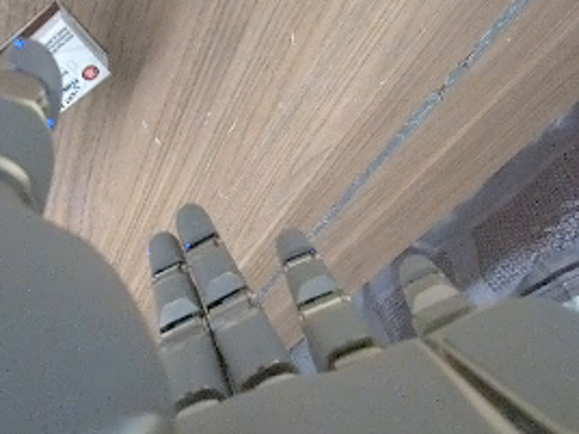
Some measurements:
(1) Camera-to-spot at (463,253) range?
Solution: Its depth is about 68.1 cm.
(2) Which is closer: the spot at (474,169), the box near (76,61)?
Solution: the box near (76,61)
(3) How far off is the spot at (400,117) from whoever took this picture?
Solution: I'd estimate 42.8 cm.
